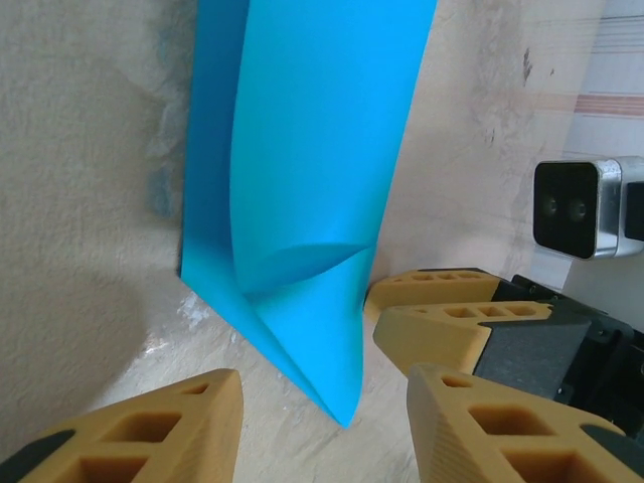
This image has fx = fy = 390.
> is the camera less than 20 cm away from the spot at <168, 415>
yes
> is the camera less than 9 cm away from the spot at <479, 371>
no
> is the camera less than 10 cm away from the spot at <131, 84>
yes
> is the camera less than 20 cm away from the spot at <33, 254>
yes
